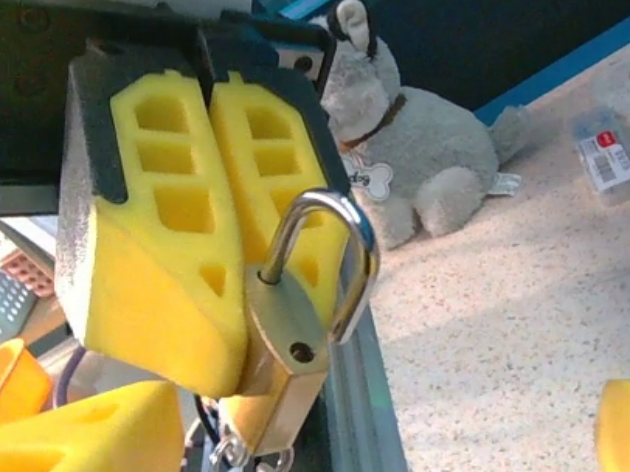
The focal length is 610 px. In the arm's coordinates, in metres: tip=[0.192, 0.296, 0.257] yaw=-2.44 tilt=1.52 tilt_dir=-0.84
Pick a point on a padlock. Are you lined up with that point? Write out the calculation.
Padlock: pixel (281, 343)
Where the gripper would land if lowered straight down: below the image
Offset right in the image ≈ -0.012 m
Offset up in the image ≈ 0.008 m
Image right, in the arm's axes = (cos(yaw), sin(yaw)) = (cos(-2.44), sin(-2.44)) = (-0.764, -0.645)
Image up, in the arm's axes = (-sin(yaw), cos(yaw)) = (0.645, -0.764)
Move = offset right * image right + offset up * image up = -0.012 * (-0.764, -0.645) + 0.008 * (0.645, -0.764) = (0.014, 0.002) m
Target = tip + move = (0.192, 0.296) + (0.014, 0.002) = (0.206, 0.298) m
Distance to move = sqrt(0.014^2 + 0.002^2) = 0.014 m
Lined up (within 0.02 m)? 0.014 < 0.02, so yes
